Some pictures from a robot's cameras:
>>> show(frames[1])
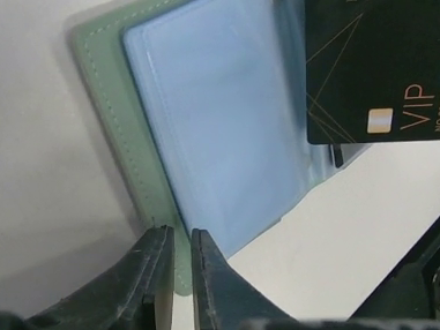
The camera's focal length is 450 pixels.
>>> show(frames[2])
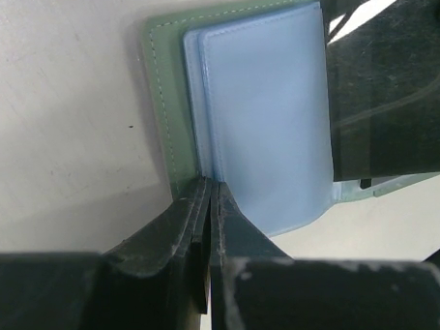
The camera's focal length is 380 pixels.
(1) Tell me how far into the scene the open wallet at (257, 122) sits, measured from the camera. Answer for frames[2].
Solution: It's 14.0 cm away.
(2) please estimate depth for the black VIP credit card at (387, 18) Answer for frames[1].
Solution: I'd estimate 15.5 cm.
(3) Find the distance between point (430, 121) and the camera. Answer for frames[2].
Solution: Maybe 16.1 cm.
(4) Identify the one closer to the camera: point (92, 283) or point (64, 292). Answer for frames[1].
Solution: Pretty sure it's point (92, 283).
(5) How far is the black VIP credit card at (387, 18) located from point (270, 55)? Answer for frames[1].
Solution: I'd say 4.0 cm.
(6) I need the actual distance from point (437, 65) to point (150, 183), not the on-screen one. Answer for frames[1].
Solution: roughly 10.5 cm
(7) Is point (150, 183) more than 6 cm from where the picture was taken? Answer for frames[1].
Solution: Yes
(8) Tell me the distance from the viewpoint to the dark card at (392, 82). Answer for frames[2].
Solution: It's 15.0 cm away.
